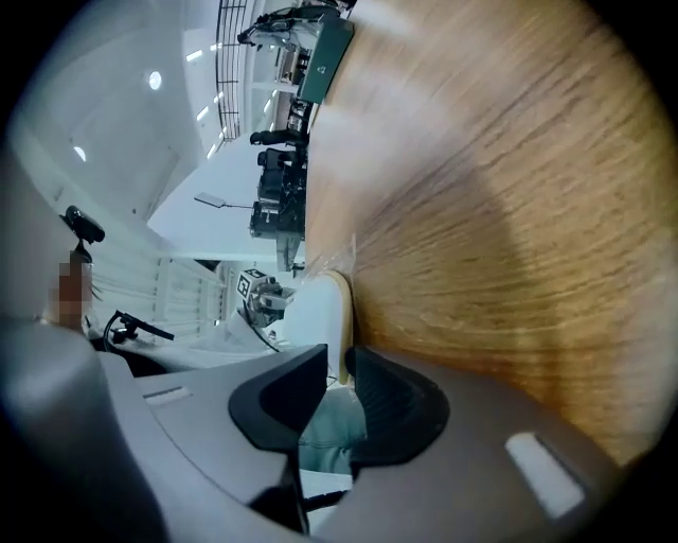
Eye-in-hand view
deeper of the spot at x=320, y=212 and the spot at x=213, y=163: the spot at x=213, y=163
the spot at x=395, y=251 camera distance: 9.7 centimeters
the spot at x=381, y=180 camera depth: 11.0 centimeters
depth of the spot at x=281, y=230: 81.6 centimeters
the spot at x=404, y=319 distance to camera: 8.9 centimeters
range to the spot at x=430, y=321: 7.1 centimeters
